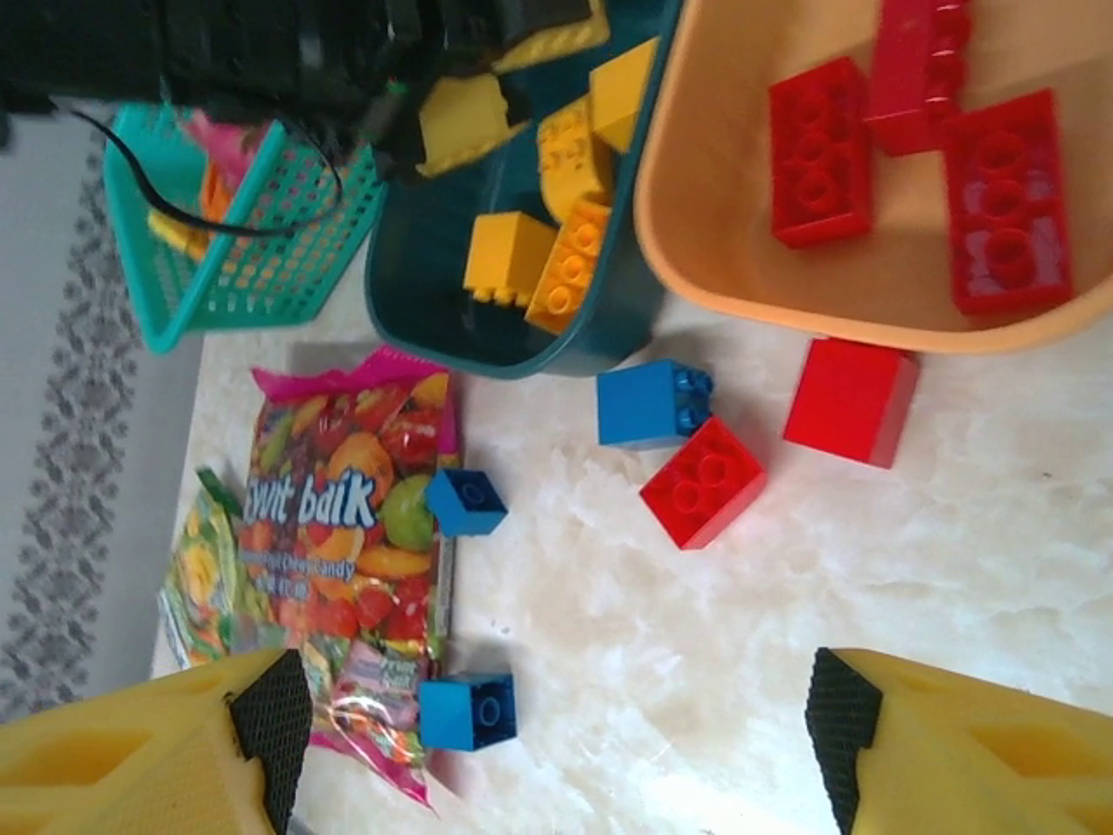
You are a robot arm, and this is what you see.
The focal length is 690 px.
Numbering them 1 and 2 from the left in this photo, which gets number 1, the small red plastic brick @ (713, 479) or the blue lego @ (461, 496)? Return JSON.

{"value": "the blue lego"}

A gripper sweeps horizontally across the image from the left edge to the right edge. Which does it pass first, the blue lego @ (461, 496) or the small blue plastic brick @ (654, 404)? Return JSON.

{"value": "the blue lego"}

